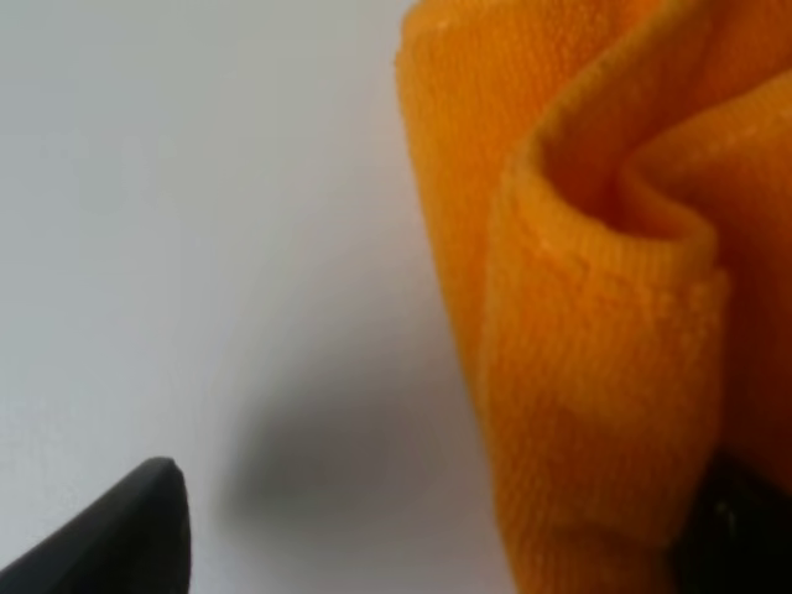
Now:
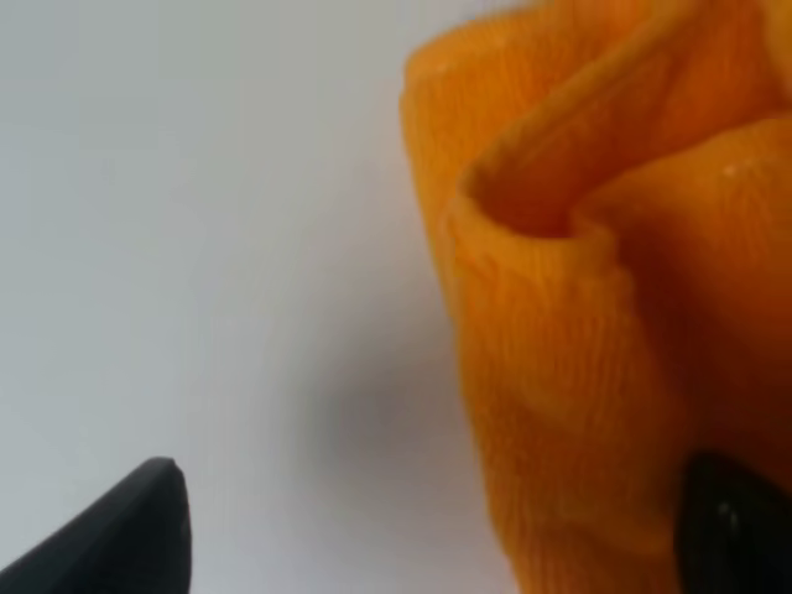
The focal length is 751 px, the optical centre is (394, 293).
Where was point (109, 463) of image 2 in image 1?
[65, 459]
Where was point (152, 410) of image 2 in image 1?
[114, 401]
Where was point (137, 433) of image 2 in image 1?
[97, 426]
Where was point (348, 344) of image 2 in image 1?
[333, 331]
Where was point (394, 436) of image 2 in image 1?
[382, 433]
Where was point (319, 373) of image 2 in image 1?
[301, 362]
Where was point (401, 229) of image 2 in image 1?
[393, 204]
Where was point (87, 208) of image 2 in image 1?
[44, 176]
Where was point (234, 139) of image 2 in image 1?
[209, 101]
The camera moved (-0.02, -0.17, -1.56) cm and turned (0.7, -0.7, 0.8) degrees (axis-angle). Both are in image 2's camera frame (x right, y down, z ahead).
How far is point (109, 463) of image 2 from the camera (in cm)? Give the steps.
In image 1: (65, 459)
Lens distortion: small
Without the rotation = (65, 459) rotated by (-0.7, 0.7, -0.8) degrees = (77, 472)
Parallax in x = 77 - 109 = -32 px
Pixels from centre = 77 - 394 = -317 px
Depth = (focal length × move right - pixels from centre × move ahead) / parallax = (751 × (-0.02) - (-317) × (-1.56)) / (-32) = (-15.02 - 494.52) / (-32) = -509.54 / (-32) = 15.9 cm
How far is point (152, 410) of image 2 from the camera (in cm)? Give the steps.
In image 1: (114, 401)
Lens distortion: small
Without the rotation = (114, 401) rotated by (-0.7, 0.7, -0.8) degrees = (125, 414)
Parallax in x = 125 - 152 = -27 px
Pixels from centre = 125 - 394 = -269 px
Depth = (focal length × move right - pixels from centre × move ahead) / parallax = (751 × (-0.02) - (-269) × (-1.56)) / (-27) = (-15.02 - 419.64) / (-27) = -434.66 / (-27) = 16.1 cm
